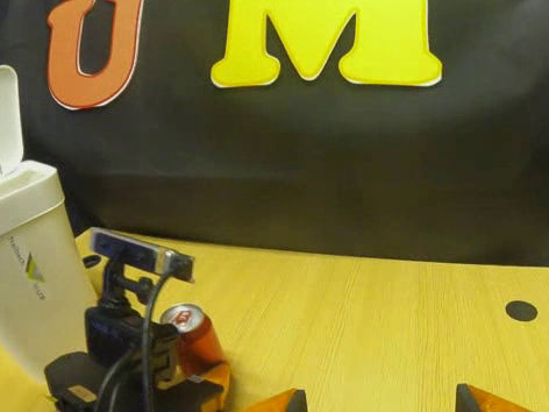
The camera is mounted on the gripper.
**The point at x=523, y=144 or the point at x=292, y=233: which one is farther away from the camera?
A: the point at x=292, y=233
B: the point at x=523, y=144**
A

**The point at x=341, y=242 farther than the point at x=297, y=32 by?
A: 13.8 inches
B: 6.6 inches
C: 3.2 inches
D: 1.5 inches**
B

**Quick one: depth of the point at x=357, y=61?
A: 10.9 inches
B: 36.4 inches
C: 19.9 inches
D: 66.4 inches**
C

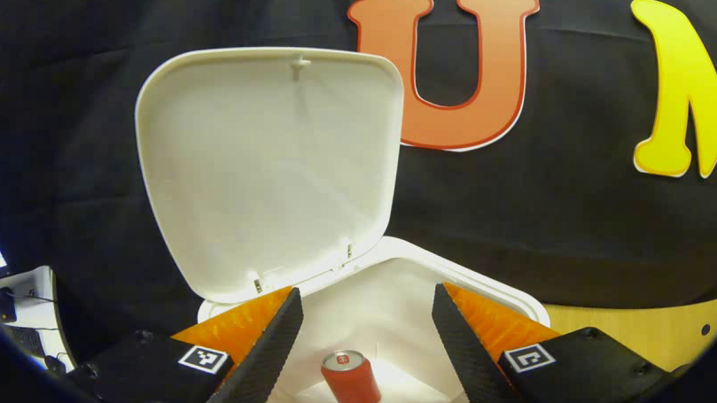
**Quick one: depth of the point at x=338, y=12?
A: 7.8 inches
B: 3.9 inches
C: 15.8 inches
D: 1.9 inches**
C

